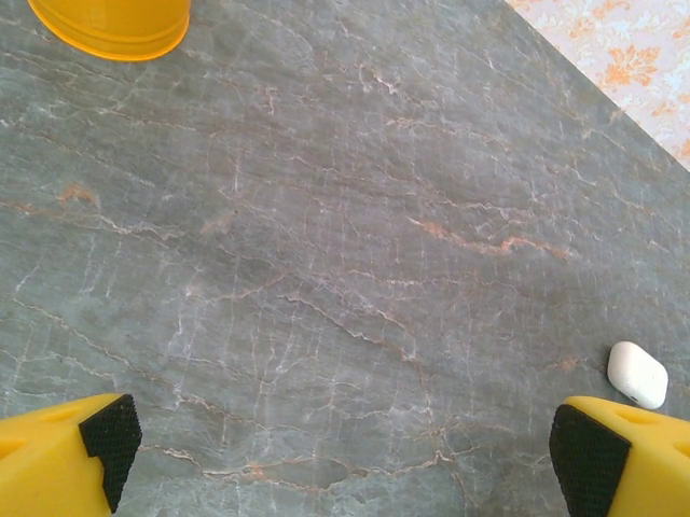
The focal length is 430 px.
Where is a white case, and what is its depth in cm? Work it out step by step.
Pixel: (636, 373)
Edges: (610, 353), (665, 397)
Apparent size = sqrt((665 - 610)**2 + (397 - 353)**2) = 70 px
Physical size ~ 6.0 cm
Distance from the camera = focal length * physical size / apparent size = 430 * 6.0 / 70 = 36.9 cm
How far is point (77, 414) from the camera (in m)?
0.081
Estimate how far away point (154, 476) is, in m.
0.213
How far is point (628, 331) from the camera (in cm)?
40.1
